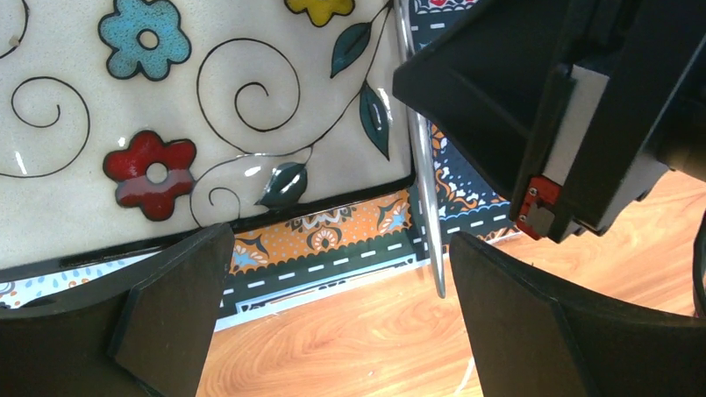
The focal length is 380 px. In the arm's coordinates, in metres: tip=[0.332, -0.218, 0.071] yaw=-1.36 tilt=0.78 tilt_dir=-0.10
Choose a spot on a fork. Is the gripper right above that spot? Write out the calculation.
Fork: pixel (420, 134)
Going straight down, the gripper lands at: (316, 217)
Offset right in the image ≈ 0.055 m
Offset up in the image ≈ 0.041 m
Image right, in the arm's axes = (cos(yaw), sin(yaw)) = (cos(-1.36), sin(-1.36)) = (0.209, -0.978)
Image up, in the arm's axes = (-sin(yaw), cos(yaw)) = (0.978, 0.209)
Move = offset right × image right + offset up × image up = 0.055 × (0.209, -0.978) + 0.041 × (0.978, 0.209) = (0.052, -0.045) m
Target = tip + move = (0.332, -0.218) + (0.052, -0.045) = (0.384, -0.263) m
Distance to move = √(0.052² + (-0.045)²) = 0.069 m
Lined up (within 0.02 m)? 0.069 ≥ 0.02, so no
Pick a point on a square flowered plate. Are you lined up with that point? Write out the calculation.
Square flowered plate: pixel (182, 107)
Going straight down, the gripper lands at: (316, 217)
Offset right in the image ≈ -0.060 m
Offset up in the image ≈ 0.052 m
Image right, in the arm's axes = (cos(yaw), sin(yaw)) = (cos(-1.36), sin(-1.36)) = (0.209, -0.978)
Image up, in the arm's axes = (-sin(yaw), cos(yaw)) = (0.978, 0.209)
Move = offset right × image right + offset up × image up = -0.060 × (0.209, -0.978) + 0.052 × (0.978, 0.209) = (0.038, 0.070) m
Target = tip + move = (0.332, -0.218) + (0.038, 0.070) = (0.370, -0.148) m
Distance to move = √(0.038² + 0.070²) = 0.080 m
Lined up (within 0.02 m)? 0.080 ≥ 0.02, so no
